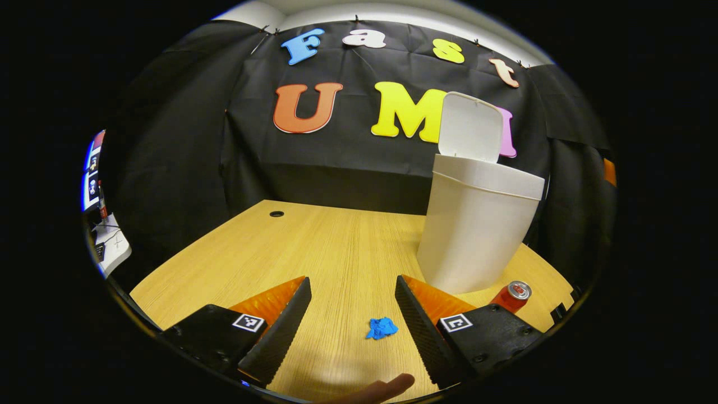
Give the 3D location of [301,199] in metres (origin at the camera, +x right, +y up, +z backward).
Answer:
(-0.228, 0.037, -0.704)

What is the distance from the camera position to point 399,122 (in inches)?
24.42

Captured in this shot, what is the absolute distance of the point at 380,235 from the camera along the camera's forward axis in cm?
48.9

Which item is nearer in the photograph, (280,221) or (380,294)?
(380,294)

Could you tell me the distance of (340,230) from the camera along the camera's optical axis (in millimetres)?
496

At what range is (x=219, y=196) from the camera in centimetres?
63.9

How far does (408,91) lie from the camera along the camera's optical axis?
0.575 metres

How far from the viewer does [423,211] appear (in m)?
0.720

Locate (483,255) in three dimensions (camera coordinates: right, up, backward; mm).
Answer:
(203, -87, -226)

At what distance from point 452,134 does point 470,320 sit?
1.287ft

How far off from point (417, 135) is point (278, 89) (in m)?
0.635

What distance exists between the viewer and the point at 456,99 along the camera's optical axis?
28.0 centimetres

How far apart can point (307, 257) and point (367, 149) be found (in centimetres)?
49.4

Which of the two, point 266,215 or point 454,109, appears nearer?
point 454,109

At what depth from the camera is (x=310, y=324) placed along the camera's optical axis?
197 millimetres

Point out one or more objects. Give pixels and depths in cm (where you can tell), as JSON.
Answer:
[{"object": "small blue crumpled paper", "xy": [381, 328], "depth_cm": 19.5}, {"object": "red pop can", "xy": [512, 295]}, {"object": "white desktop bin", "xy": [477, 236], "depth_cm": 21.7}, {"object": "wooden table", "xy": [314, 240], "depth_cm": 42.6}]

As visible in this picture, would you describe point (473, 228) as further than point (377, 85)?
No

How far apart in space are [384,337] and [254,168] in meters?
0.774
